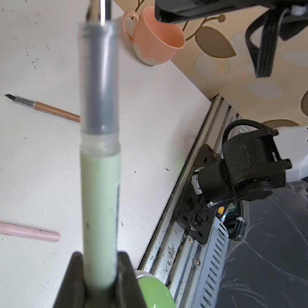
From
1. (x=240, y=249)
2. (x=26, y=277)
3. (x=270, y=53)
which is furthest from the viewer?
(x=240, y=249)

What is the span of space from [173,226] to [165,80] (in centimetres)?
31.7

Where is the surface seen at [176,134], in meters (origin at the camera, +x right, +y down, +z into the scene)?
(0.042, -0.040, 0.505)

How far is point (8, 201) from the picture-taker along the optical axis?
25.2 cm

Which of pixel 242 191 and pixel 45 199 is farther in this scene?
pixel 242 191

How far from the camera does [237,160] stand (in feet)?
1.252

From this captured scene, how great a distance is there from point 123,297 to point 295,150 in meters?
0.350

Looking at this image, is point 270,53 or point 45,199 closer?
point 270,53

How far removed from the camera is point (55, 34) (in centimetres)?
39.7

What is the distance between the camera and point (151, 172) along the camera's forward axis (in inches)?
16.52

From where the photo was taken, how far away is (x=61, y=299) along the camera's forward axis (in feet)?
0.219

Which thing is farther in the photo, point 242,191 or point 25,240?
point 242,191

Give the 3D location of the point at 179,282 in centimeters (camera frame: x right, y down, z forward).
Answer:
(3.3, 17.4, 36.8)

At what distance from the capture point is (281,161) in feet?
1.175

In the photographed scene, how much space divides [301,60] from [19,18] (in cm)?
61.2

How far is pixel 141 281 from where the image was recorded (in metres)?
0.296

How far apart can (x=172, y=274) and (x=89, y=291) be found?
323mm

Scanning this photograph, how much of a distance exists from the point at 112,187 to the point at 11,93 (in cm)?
32.3

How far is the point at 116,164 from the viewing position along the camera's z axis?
0.063 metres

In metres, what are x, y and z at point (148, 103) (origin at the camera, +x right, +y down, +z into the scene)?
(-0.015, -0.101, 0.488)

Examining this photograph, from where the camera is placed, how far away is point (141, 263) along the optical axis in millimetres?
345

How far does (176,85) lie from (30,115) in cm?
37.6

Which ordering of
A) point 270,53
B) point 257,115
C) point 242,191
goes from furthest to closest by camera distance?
point 257,115, point 242,191, point 270,53
